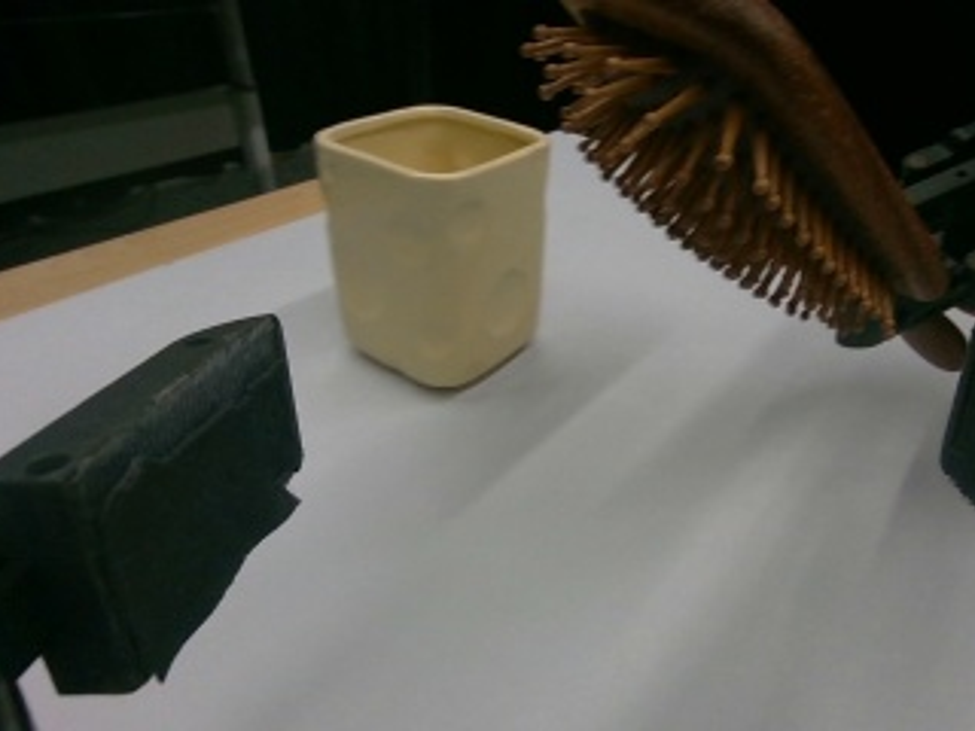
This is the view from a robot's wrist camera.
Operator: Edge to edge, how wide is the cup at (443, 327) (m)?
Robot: 0.095 m.
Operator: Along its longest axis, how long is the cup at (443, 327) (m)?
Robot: 0.138 m.
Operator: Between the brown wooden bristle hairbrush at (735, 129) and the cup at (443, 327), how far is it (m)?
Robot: 0.173 m.
